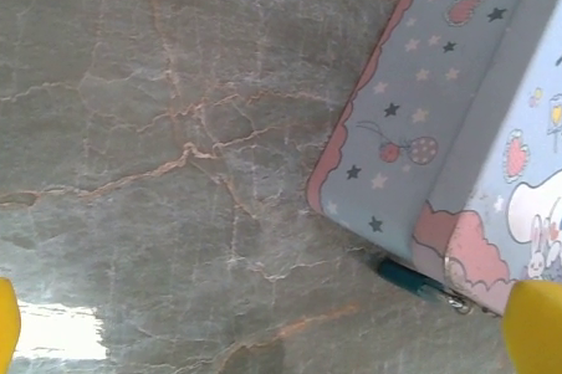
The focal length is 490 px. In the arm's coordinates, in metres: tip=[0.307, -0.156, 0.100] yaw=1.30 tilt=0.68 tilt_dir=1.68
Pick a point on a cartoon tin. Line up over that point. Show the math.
Cartoon tin: at (509, 158)
Spot straight below the gripper: (103, 181)
Error right in the picture: about 0.114 m
Error up in the picture: about 0.005 m
Picture right, in the arm's axes = (cos(yaw), sin(yaw)) = (cos(1.30), sin(1.30)) = (0.267, 0.964)
Picture up, in the arm's axes = (-sin(yaw), cos(yaw)) = (-0.964, 0.267)
Move = error right * picture right + error up * picture up = 0.114 * (0.267, 0.964) + 0.005 * (-0.964, 0.267) = (0.026, 0.111) m
Target = tip + move = (0.307, -0.156) + (0.026, 0.111) = (0.333, -0.045) m
Length of the move = sqrt(0.026^2 + 0.111^2) = 0.114 m
Lined up already (within 0.02 m)? 0.114 >= 0.02, so no
